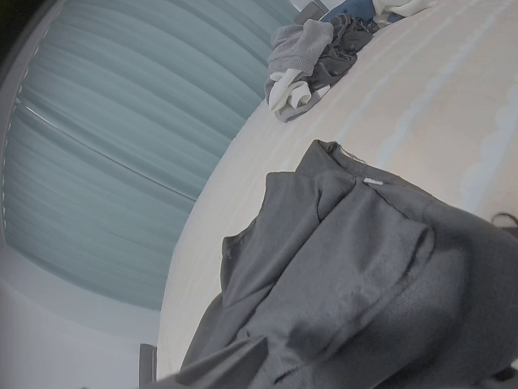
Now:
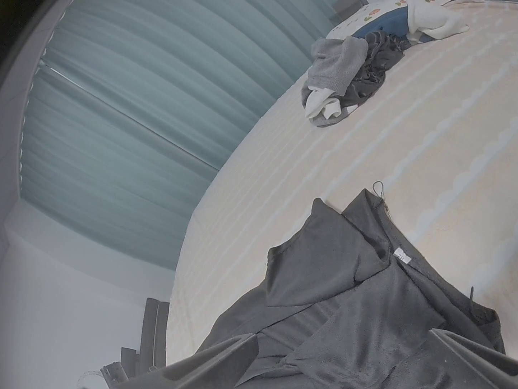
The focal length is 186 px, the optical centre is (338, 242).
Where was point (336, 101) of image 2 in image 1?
[304, 84]
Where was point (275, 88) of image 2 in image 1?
[246, 109]
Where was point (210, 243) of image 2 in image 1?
[185, 279]
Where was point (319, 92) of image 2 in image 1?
[283, 77]
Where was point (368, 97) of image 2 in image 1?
[341, 76]
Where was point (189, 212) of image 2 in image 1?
[173, 248]
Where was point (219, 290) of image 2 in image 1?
[192, 335]
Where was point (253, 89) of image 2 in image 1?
[224, 113]
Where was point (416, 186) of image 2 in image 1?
[439, 137]
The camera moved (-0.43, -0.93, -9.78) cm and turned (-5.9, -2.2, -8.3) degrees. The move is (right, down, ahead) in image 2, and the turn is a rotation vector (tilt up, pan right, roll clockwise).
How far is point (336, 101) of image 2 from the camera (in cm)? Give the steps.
Same point in image 1: (304, 84)
Lens distortion: too large to triangulate
Depth by eye: about 32.3 cm
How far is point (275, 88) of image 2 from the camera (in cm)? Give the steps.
Same point in image 1: (246, 109)
Lens distortion: too large to triangulate
Depth by eye: about 116.8 cm
